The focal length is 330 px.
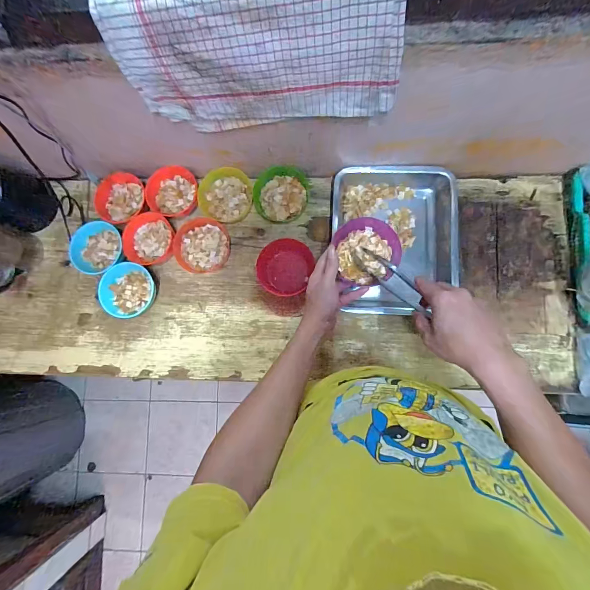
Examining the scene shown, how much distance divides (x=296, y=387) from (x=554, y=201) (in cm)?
66.3

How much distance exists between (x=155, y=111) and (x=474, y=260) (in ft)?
2.12

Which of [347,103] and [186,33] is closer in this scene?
[186,33]

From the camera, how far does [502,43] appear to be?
407 mm

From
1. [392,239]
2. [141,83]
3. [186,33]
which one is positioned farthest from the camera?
[392,239]

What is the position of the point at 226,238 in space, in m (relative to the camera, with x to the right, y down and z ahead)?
(-0.145, -0.120, 0.706)

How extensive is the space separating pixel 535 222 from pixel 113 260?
886 millimetres

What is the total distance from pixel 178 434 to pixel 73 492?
1.519 feet

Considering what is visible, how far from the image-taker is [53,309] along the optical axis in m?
0.73

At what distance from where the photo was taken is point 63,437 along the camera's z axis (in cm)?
135.1

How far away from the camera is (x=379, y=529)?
0.673 feet

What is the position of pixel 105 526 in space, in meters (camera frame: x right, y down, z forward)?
(-0.776, 0.950, 1.364)

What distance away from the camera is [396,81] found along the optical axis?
448 mm

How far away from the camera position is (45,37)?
432mm

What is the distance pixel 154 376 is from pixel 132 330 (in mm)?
112

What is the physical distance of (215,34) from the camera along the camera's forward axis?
40.1 cm

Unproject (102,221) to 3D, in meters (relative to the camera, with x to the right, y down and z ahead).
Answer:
(-0.409, -0.155, 0.706)

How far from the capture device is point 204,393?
5.029ft

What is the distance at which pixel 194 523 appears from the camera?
26.6 centimetres

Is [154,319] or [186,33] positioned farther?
[154,319]

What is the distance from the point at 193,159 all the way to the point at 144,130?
0.345 ft

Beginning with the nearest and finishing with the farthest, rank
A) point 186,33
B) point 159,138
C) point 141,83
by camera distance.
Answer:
point 186,33 < point 141,83 < point 159,138
